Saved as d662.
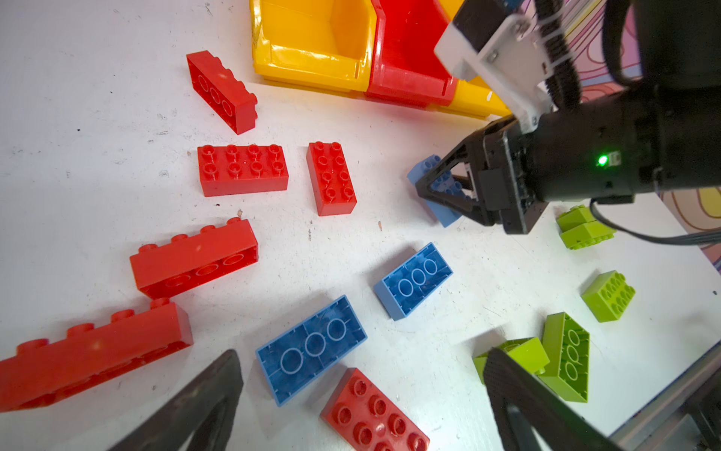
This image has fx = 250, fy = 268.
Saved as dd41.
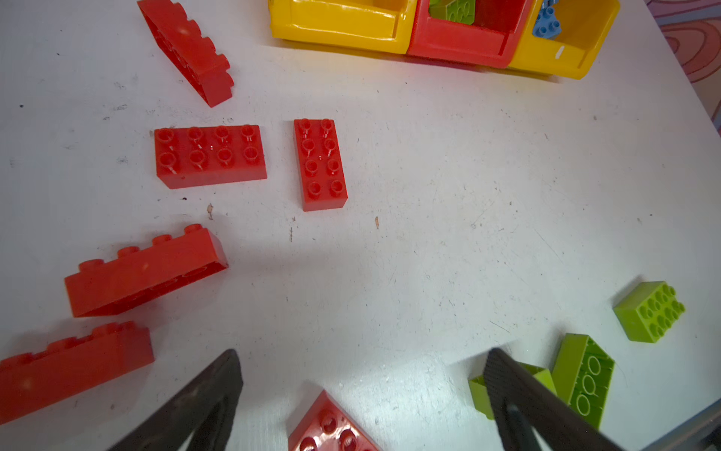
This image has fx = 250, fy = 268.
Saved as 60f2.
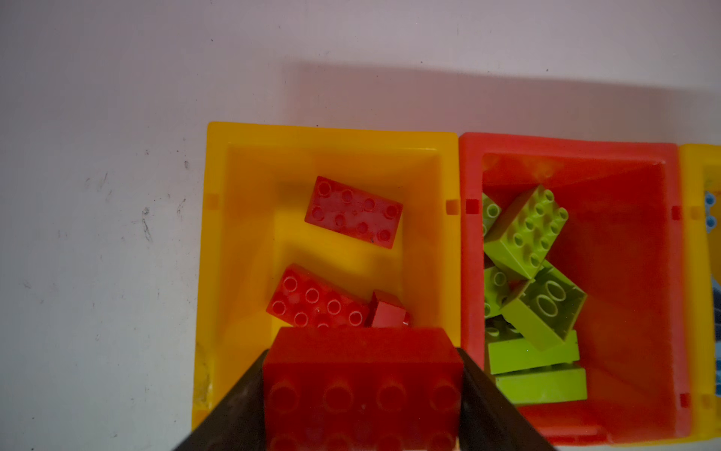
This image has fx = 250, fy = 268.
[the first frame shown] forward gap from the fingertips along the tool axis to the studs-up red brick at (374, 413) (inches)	1.1
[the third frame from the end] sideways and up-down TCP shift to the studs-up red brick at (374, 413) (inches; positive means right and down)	[0.3, 3.2]
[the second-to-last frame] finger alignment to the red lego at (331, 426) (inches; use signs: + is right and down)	[-0.7, 3.0]
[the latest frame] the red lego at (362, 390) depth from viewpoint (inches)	2.8
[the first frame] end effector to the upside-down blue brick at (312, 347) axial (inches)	2.0
